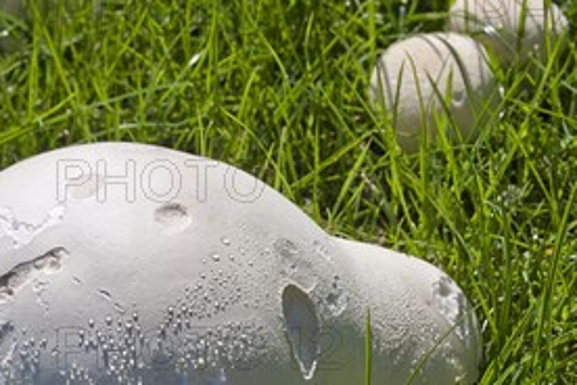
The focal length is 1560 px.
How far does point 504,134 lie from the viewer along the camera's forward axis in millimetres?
2836

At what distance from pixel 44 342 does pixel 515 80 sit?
1198 millimetres

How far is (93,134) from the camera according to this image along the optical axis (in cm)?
293

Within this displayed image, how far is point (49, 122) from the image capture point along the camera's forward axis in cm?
287

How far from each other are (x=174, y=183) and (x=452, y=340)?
502 mm

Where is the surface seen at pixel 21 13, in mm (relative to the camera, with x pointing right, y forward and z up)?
(-548, 3218, 367)

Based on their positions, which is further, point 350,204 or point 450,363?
point 350,204

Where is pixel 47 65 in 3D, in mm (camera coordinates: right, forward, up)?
(-469, 3036, 245)

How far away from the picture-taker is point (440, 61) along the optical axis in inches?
109

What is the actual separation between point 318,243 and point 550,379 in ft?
1.45

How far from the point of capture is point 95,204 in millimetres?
2080

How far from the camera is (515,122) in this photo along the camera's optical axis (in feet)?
9.40

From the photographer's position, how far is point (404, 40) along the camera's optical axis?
285cm

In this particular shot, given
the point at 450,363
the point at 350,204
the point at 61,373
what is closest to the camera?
the point at 61,373

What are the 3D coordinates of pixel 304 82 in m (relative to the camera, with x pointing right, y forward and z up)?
(0.03, 2.89, 0.20)

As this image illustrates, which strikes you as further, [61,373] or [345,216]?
[345,216]

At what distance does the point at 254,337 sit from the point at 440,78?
35.3 inches

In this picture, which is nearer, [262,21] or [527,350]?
[527,350]

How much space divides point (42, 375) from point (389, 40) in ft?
4.47

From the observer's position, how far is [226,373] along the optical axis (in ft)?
6.56

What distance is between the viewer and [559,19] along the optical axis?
9.60ft

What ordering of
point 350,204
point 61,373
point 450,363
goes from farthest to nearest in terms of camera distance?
1. point 350,204
2. point 450,363
3. point 61,373

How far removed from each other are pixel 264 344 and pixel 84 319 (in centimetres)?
24
